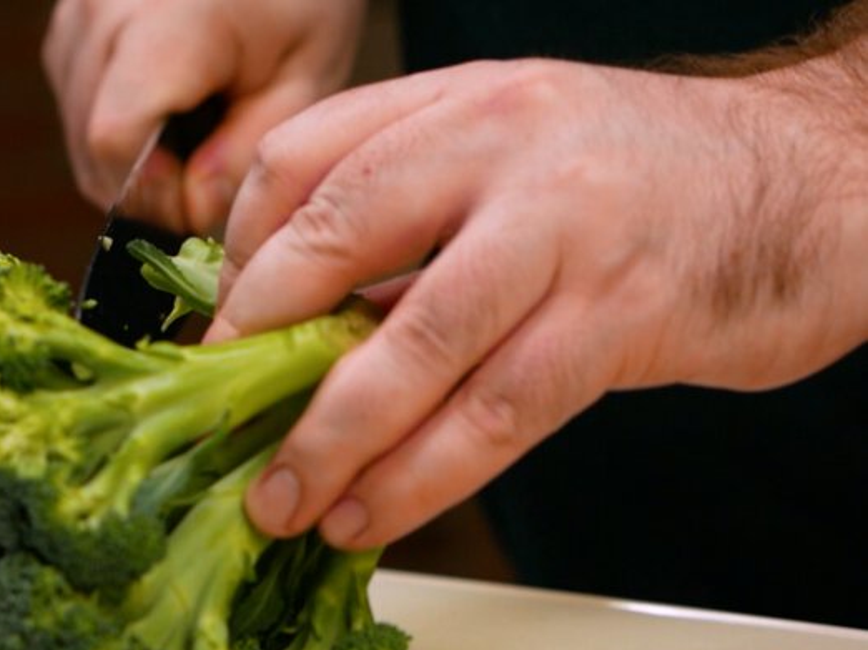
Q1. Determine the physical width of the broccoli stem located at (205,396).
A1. Around 2.4 centimeters.

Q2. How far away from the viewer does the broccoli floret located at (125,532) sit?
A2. Around 77.5 centimeters.

